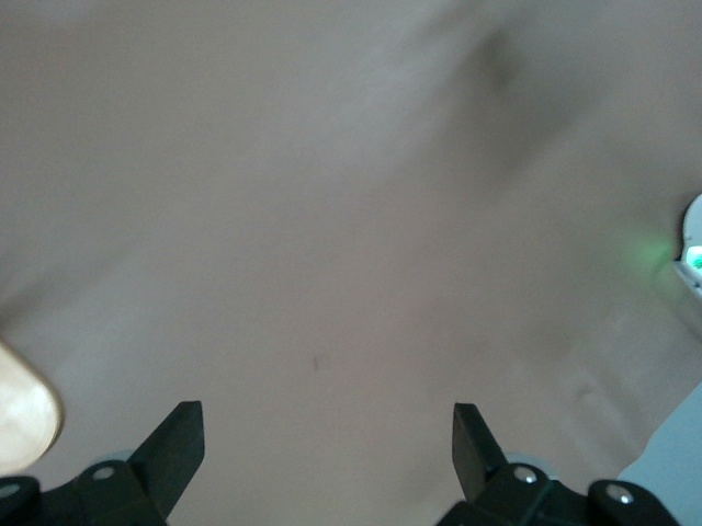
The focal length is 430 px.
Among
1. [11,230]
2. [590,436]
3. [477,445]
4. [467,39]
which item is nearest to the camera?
[477,445]

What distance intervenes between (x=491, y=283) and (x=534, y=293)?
78mm

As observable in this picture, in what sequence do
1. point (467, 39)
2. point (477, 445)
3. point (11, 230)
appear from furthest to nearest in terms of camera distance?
point (467, 39)
point (11, 230)
point (477, 445)

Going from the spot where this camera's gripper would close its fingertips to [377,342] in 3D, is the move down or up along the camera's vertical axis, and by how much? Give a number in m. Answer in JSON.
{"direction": "down", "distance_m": 0.052}

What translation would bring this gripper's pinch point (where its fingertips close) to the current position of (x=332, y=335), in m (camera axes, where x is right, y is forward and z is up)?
(-0.022, 0.474, -0.040)

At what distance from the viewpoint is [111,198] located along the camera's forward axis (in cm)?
58.3

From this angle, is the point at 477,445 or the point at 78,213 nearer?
the point at 477,445

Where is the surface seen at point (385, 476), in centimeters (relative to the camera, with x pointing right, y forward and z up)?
(4.8, 65.9, -32.5)

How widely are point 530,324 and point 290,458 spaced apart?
1.421 feet

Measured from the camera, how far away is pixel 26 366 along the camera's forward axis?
0.57 metres

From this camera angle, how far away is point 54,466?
57.9 cm

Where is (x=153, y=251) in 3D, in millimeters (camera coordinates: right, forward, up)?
(-283, 594, 23)

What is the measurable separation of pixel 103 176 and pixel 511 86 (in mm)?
627

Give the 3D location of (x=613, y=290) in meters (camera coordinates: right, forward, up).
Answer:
(0.440, 0.717, -0.039)

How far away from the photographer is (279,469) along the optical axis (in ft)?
2.07

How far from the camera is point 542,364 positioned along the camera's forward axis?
69.9cm

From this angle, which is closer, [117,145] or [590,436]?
[117,145]

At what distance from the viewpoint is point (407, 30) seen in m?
0.65

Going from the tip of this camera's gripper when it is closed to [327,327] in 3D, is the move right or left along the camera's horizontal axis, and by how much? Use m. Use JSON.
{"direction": "left", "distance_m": 0.030}

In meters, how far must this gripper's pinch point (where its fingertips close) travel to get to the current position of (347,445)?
0.53

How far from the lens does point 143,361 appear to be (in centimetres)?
59.5

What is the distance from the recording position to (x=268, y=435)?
2.056 ft

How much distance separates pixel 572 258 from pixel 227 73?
0.61 meters

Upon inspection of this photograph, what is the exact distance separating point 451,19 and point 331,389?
1.970 ft

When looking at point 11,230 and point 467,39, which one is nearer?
point 11,230

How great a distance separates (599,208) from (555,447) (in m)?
0.41

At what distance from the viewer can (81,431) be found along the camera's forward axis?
584 mm
